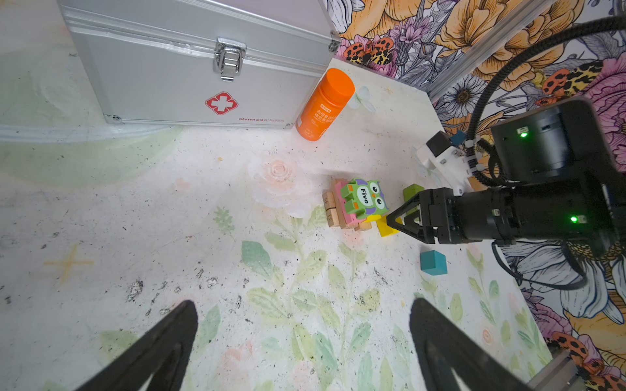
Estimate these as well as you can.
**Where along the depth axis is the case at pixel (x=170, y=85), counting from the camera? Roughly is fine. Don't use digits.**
Twenty-four centimetres

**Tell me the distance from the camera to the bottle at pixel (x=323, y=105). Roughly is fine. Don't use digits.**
Thirty-four centimetres

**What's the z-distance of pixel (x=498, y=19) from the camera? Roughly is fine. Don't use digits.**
Fifty-nine centimetres

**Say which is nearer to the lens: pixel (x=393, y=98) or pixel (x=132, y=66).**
Pixel (x=132, y=66)

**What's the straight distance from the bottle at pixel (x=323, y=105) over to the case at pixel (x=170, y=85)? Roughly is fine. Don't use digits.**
Twenty centimetres

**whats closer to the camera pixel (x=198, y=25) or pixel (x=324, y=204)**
Pixel (x=198, y=25)

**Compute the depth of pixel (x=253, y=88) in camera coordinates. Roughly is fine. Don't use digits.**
Twenty-nine centimetres

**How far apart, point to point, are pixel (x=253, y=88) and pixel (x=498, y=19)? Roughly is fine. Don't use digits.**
Seventy-three centimetres

